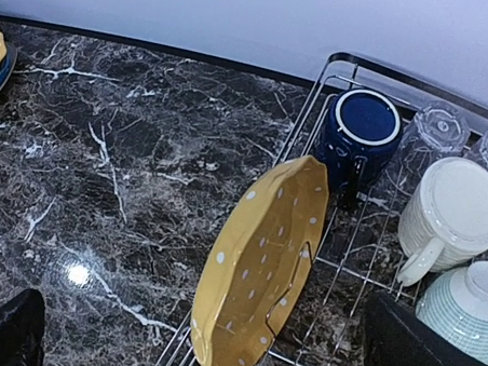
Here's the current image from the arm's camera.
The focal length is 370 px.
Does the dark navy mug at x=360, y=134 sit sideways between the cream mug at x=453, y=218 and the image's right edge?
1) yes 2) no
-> 2
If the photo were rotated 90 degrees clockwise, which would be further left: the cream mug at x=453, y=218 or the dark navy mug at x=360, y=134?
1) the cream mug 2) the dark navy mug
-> 1
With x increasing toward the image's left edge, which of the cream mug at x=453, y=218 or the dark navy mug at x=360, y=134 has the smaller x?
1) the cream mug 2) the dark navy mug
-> 1
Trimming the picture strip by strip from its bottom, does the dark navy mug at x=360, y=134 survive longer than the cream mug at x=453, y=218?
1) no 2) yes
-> 2
